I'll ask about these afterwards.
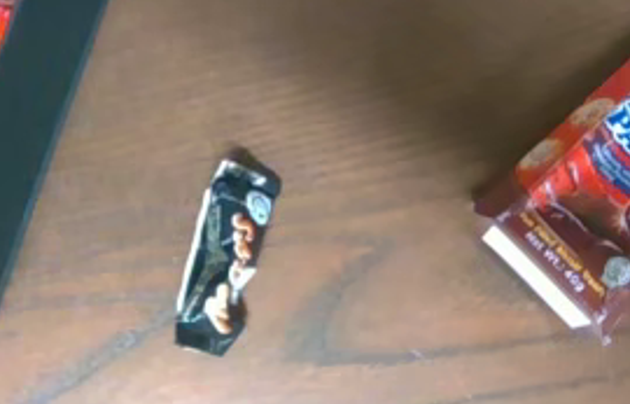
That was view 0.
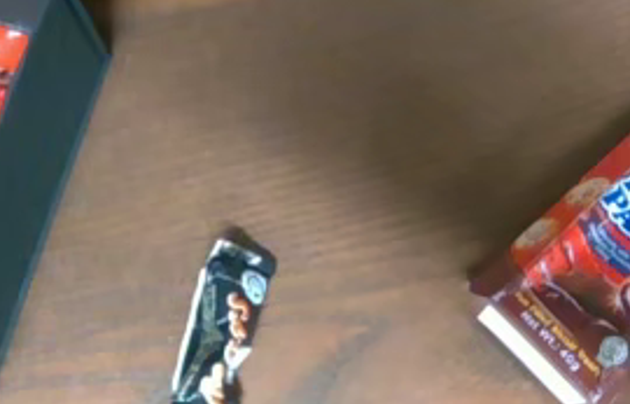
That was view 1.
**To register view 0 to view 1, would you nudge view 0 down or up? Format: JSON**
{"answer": "down"}

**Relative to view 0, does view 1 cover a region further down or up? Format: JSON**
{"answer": "up"}

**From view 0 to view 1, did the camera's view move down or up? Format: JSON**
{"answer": "up"}

